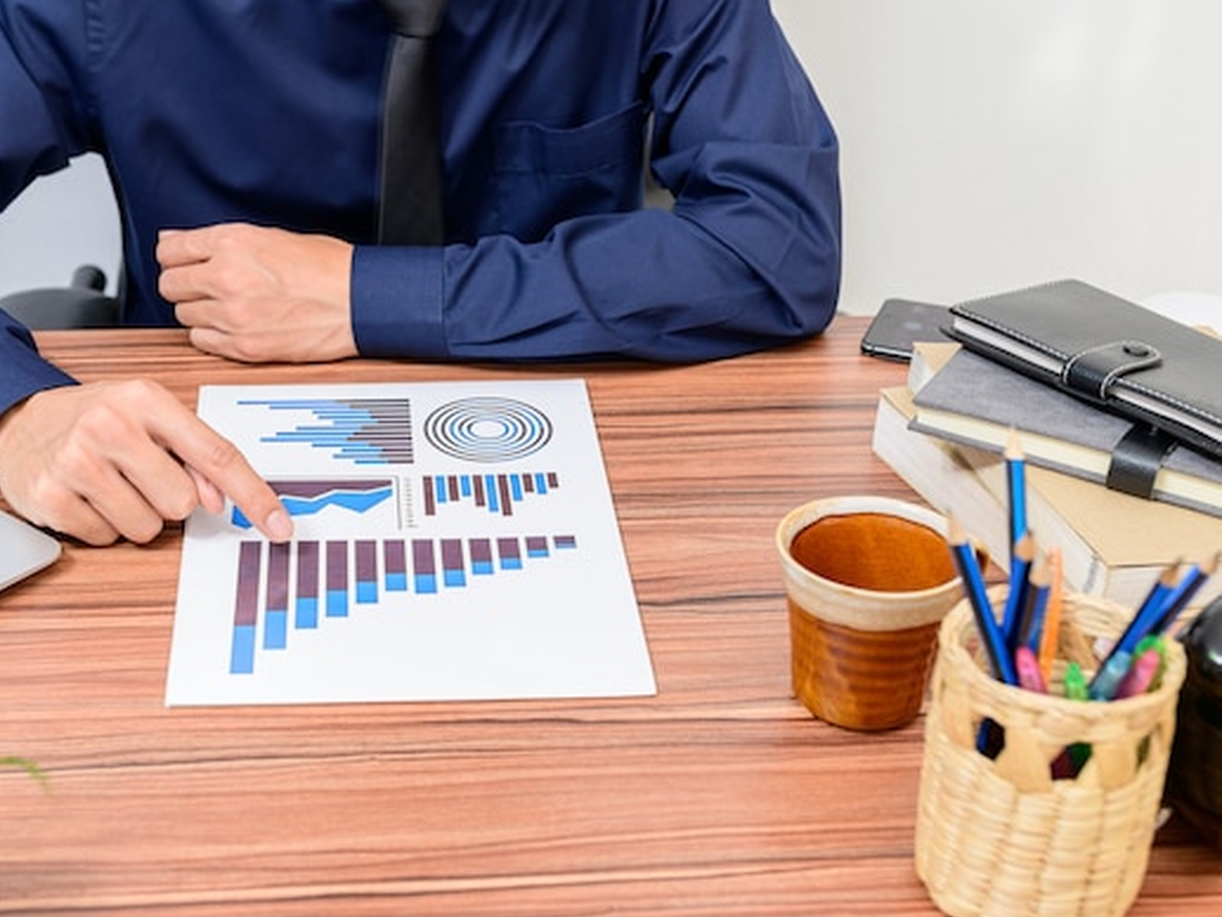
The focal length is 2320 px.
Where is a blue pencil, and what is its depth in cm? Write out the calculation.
Location: (982, 606)
Edges: (951, 518), (1010, 684)
Span in pixels = √((1010 − 951)² + (684 − 518)²) = 176 px
Real span ≈ 6.6 cm
Depth = focal length × real span ÷ span in pixels = 2320 × 6.6 ÷ 176 = 87.0 cm
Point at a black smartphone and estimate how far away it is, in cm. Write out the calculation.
Location: (904, 329)
Edges: (863, 343), (949, 310)
Span in pixels = √((949 − 863)² + (343 − 310)²) = 92 px
Real span ≈ 5.3 cm
Depth = focal length × real span ÷ span in pixels = 2320 × 5.3 ÷ 92 = 133.7 cm
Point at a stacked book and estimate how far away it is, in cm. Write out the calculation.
Location: (1060, 459)
Edges: (885, 388), (1220, 530)
Span in pixels = √((1220 − 885)² + (530 − 388)²) = 364 px
Real span ≈ 17.0 cm
Depth = focal length × real span ÷ span in pixels = 2320 × 17.0 ÷ 364 = 108.4 cm
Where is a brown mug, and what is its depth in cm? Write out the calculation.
Location: (866, 606)
Edges: (861, 729), (868, 497)
Span in pixels = √((868 − 861)² + (729 − 497)²) = 232 px
Real span ≈ 9.9 cm
Depth = focal length × real span ÷ span in pixels = 2320 × 9.9 ÷ 232 = 99.0 cm
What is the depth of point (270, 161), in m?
1.486
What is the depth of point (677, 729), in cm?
99.7
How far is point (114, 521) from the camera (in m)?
1.111
